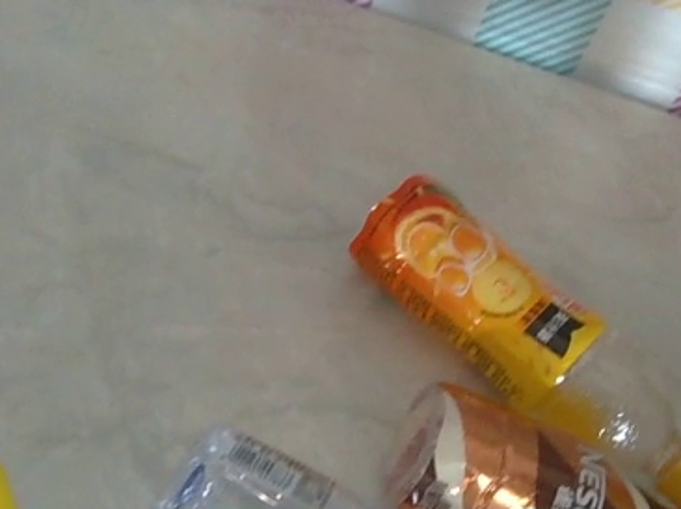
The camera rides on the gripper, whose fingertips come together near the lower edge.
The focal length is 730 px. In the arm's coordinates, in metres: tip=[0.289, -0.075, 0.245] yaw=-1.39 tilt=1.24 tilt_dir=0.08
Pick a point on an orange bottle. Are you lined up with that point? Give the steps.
Orange bottle: pixel (479, 287)
Spot straight below the gripper: below the image
Error right in the image: about 0.099 m
Error up in the image: about 0.184 m
Image right, in the arm's axes = (cos(yaw), sin(yaw)) = (cos(-1.39), sin(-1.39)) = (0.180, -0.984)
Image up, in the arm's axes = (-sin(yaw), cos(yaw)) = (0.984, 0.180)
Move = error right * image right + error up * image up = 0.099 * (0.180, -0.984) + 0.184 * (0.984, 0.180) = (0.199, -0.064) m
Target = tip + move = (0.289, -0.075) + (0.199, -0.064) = (0.488, -0.139) m
Length of the move = sqrt(0.199^2 + (-0.064)^2) = 0.209 m
Lined up (within 0.02 m)? 0.209 >= 0.02, so no
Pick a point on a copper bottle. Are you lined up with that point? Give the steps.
Copper bottle: pixel (544, 491)
Spot straight below the gripper: below the image
Error right in the image: about 0.116 m
Error up in the image: about 0.085 m
Image right, in the arm's axes = (cos(yaw), sin(yaw)) = (cos(-1.39), sin(-1.39)) = (0.180, -0.984)
Image up, in the arm's axes = (-sin(yaw), cos(yaw)) = (0.984, 0.180)
Move = error right * image right + error up * image up = 0.116 * (0.180, -0.984) + 0.085 * (0.984, 0.180) = (0.105, -0.099) m
Target = tip + move = (0.289, -0.075) + (0.105, -0.099) = (0.394, -0.174) m
Length of the move = sqrt(0.105^2 + (-0.099)^2) = 0.144 m
Lined up (within 0.02 m)? 0.144 >= 0.02, so no
